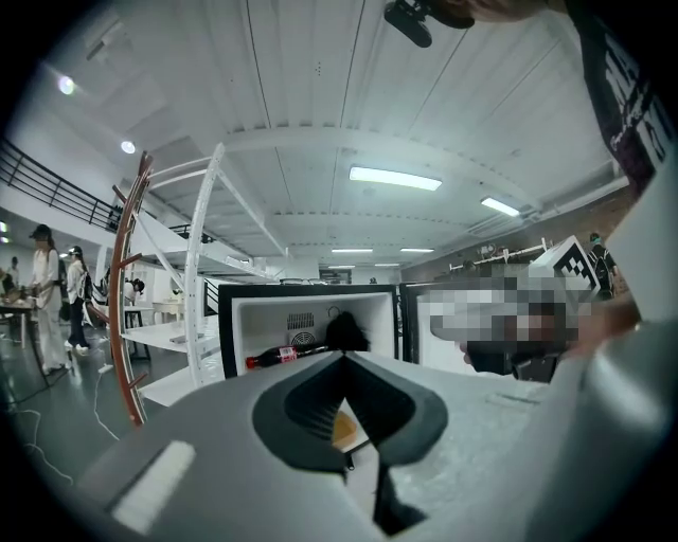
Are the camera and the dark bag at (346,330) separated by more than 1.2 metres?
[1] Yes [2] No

[2] No

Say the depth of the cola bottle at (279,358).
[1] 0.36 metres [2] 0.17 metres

[1] 0.36 metres

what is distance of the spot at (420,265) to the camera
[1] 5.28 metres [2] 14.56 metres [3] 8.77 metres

[1] 5.28 metres

